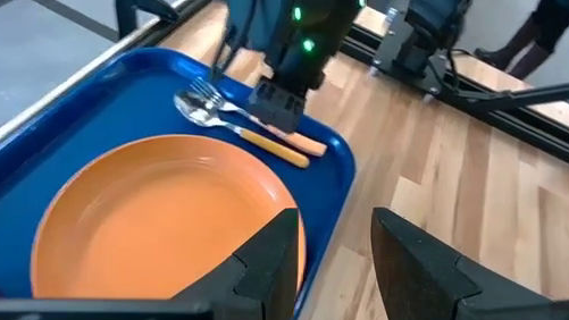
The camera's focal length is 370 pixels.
1. the point at (x=386, y=52) further than 30 centimetres from cam
Answer yes or no.
Yes
2. Find out if the point at (x=215, y=47) is farther than 100 centimetres from the camera
Answer yes or no.
No
3. distance from camera to the point at (x=366, y=101)?
59.8 centimetres
4. In terms of distance to the camera, which is greater: the point at (x=326, y=99) or the point at (x=501, y=61)?
The point at (x=501, y=61)
5. Depth reading at the point at (x=563, y=170)?
60.6 centimetres
6. Less than 25 centimetres between the lens and the point at (x=432, y=14)? Answer yes or no.
No
